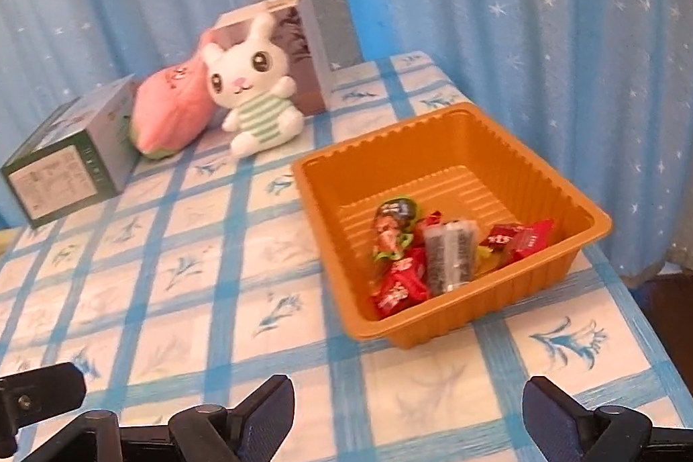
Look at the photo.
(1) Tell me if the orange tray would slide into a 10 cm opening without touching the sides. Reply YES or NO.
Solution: NO
